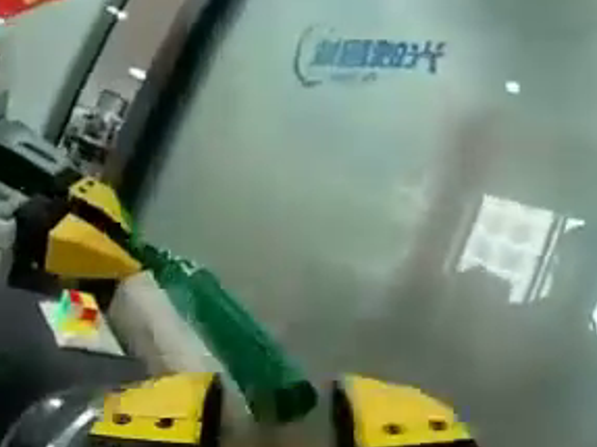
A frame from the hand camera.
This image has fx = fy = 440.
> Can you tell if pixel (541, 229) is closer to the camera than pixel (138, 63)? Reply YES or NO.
YES
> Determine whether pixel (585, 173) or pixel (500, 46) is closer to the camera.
pixel (585, 173)
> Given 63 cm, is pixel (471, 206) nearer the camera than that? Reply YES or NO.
YES
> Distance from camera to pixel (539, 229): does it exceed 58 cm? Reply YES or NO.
NO
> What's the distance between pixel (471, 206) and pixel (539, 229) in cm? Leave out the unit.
6.7
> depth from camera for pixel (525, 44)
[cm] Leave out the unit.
35.4
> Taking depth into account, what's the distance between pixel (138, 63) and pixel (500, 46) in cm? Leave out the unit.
120.3
